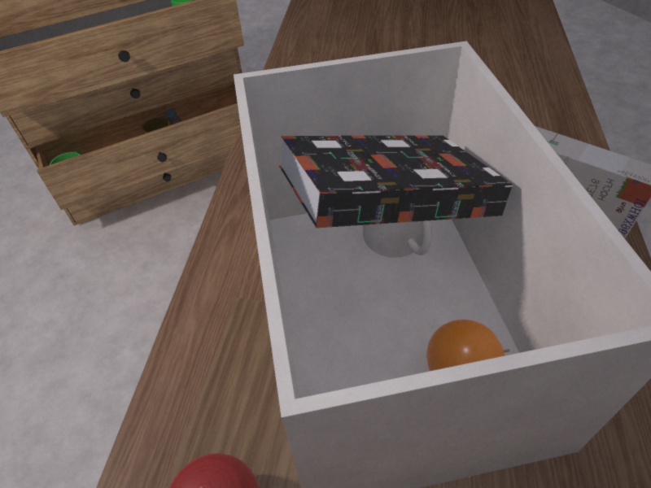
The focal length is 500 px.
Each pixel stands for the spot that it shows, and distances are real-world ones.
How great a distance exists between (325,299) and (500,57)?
2.110ft

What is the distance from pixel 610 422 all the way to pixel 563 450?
0.071 meters

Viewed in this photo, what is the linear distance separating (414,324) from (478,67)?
28.7 centimetres

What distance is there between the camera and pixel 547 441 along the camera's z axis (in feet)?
1.397

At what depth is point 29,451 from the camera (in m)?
1.136

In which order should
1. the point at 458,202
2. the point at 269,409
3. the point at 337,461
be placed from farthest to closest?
the point at 269,409, the point at 458,202, the point at 337,461

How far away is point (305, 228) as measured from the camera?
0.676 m

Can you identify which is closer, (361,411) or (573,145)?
(361,411)

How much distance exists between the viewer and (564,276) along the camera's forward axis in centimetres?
42.8

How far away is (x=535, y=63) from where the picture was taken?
36.55 inches

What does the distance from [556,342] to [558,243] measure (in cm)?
9.7

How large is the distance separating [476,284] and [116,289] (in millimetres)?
1141

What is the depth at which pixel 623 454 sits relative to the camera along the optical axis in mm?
471

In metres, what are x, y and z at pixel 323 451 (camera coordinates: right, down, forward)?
(-0.001, 0.141, 0.339)

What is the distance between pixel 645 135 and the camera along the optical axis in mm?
1772

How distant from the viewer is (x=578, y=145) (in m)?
0.623

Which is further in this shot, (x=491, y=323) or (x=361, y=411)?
(x=491, y=323)

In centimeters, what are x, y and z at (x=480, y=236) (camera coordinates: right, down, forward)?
(18.3, -0.9, 58.9)

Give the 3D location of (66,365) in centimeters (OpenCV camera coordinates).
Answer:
(-66.3, 31.1, 127.6)

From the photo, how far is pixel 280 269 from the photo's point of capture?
2.071 ft

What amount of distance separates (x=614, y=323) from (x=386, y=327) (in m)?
0.248

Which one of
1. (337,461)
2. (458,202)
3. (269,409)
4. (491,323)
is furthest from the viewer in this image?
(491,323)

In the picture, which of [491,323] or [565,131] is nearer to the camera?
[491,323]
